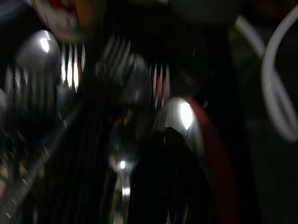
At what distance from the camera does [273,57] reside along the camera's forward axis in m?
0.20

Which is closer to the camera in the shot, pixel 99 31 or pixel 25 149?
pixel 25 149

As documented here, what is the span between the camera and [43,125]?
0.14 m

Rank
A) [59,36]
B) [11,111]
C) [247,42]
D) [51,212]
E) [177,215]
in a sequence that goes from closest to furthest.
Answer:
[177,215], [51,212], [11,111], [59,36], [247,42]

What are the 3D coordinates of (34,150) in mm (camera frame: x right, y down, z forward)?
(-78, 27, 128)

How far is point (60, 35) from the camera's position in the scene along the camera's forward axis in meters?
0.21

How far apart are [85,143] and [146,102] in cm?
5.7

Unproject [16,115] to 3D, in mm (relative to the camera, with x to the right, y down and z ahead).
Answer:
(-99, 4, 140)

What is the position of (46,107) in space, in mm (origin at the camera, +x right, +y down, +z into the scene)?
(-79, -2, 145)

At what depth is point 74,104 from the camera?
5.70 inches

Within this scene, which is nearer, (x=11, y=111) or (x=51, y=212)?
(x=51, y=212)

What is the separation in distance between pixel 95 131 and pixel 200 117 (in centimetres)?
7.4

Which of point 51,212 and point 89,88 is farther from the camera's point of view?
point 89,88

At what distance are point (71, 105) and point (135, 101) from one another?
0.164ft

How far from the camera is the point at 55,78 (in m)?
0.15

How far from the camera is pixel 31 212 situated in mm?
110

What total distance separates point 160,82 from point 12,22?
0.20 meters

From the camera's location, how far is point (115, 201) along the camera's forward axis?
119 millimetres

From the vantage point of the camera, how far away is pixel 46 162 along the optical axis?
12.3 centimetres

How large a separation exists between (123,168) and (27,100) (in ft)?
0.30

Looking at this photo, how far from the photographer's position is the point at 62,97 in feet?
0.49

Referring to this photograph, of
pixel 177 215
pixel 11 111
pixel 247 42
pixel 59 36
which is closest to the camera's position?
pixel 177 215

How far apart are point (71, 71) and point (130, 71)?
50 mm
